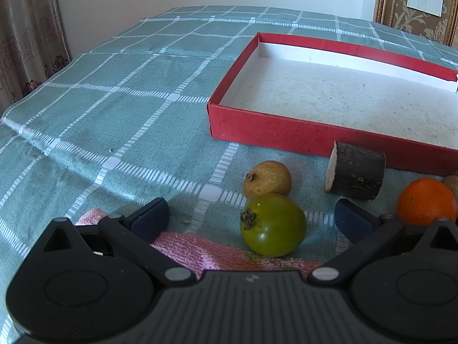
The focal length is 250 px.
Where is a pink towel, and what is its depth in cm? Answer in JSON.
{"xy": [197, 253], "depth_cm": 11.7}
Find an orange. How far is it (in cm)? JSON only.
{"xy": [426, 200], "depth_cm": 11.8}
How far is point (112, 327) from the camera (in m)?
0.037
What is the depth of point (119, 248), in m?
0.073
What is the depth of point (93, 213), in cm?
12.5
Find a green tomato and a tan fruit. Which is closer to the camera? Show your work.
Green tomato: at (272, 221), depth ≈ 11.9 cm
Tan fruit: at (269, 177), depth ≈ 14.7 cm
Depths: 11.9 < 14.7
Closer: green tomato
